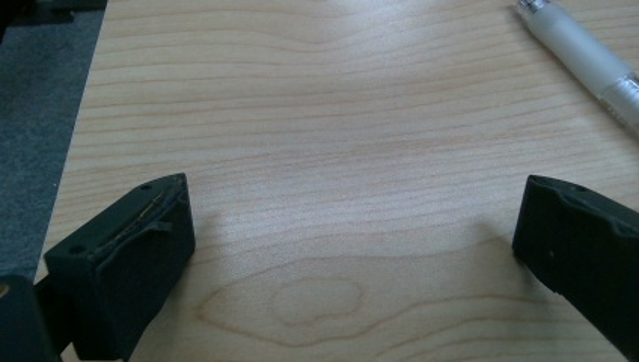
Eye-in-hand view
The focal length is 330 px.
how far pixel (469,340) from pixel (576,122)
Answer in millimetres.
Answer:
84
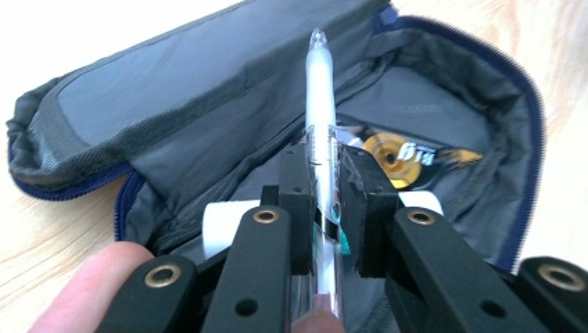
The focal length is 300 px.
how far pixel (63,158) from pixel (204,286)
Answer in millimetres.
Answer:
85
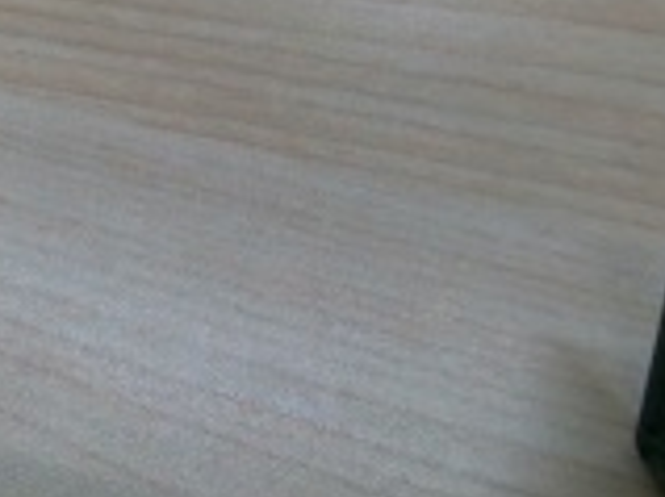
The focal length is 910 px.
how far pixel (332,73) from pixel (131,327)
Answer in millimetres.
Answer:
44
